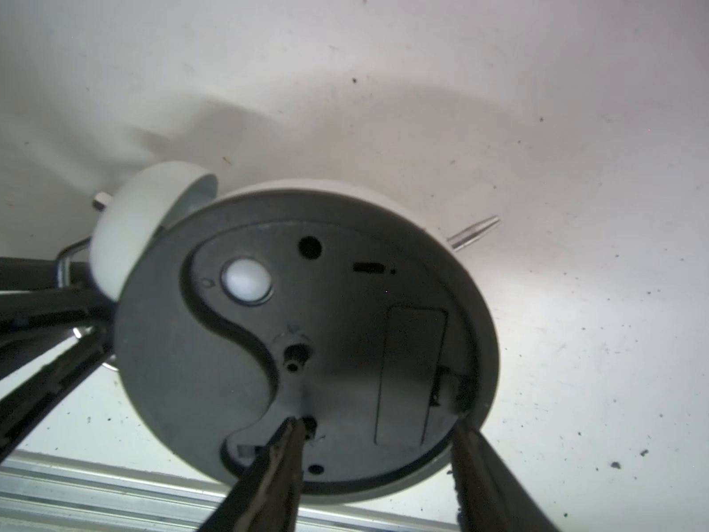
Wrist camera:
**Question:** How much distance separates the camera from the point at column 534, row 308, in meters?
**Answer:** Roughly 0.142 m from the viewpoint.

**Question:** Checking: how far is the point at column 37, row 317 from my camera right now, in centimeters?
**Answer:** I'd say 8.6 cm.

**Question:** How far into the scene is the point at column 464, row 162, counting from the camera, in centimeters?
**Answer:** Approximately 11.5 cm.

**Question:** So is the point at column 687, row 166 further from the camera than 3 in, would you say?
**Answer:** yep

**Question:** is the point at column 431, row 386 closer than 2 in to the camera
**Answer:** nope

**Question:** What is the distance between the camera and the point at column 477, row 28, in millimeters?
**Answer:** I'd say 97 mm.

